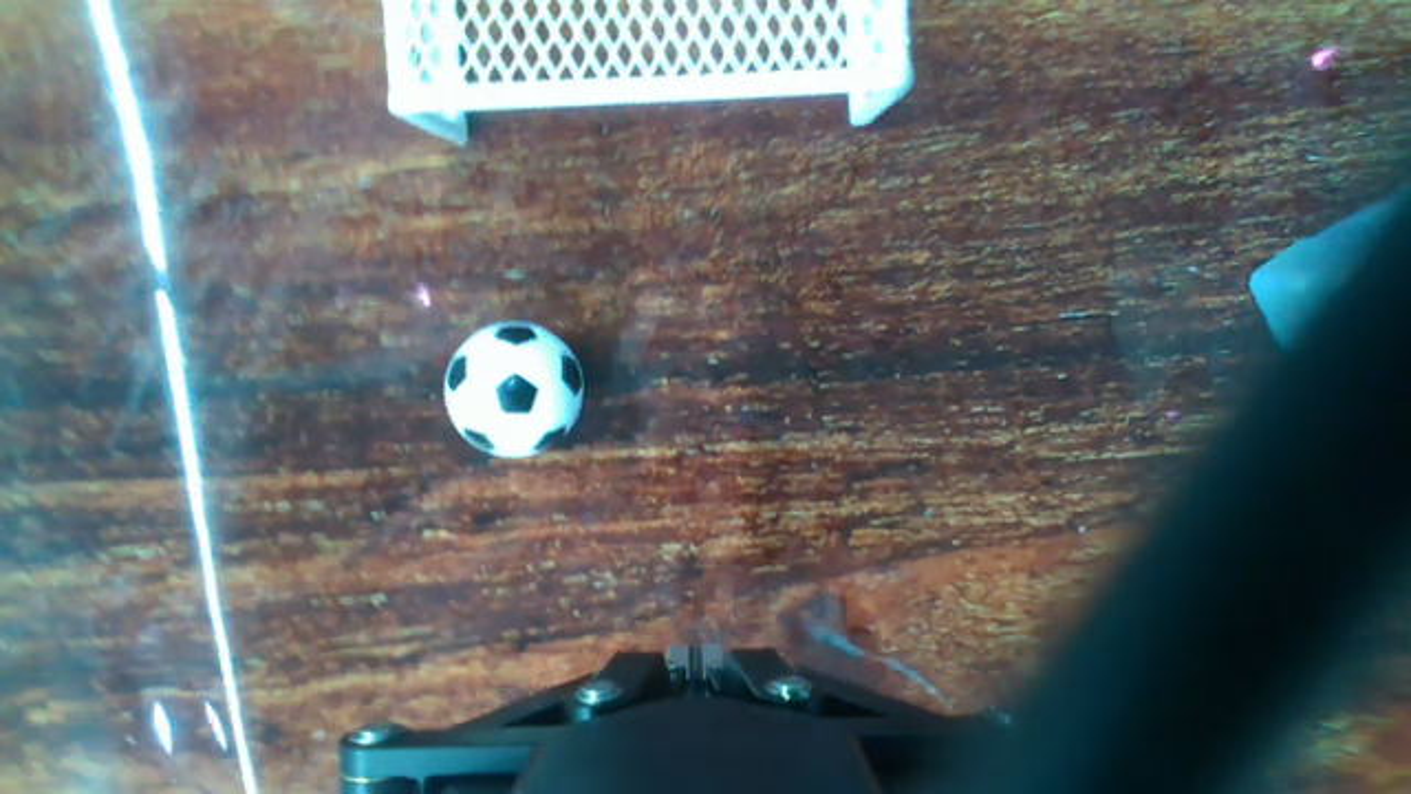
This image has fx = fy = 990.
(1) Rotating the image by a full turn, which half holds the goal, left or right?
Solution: left
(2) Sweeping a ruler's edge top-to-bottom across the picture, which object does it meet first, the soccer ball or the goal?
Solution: the goal
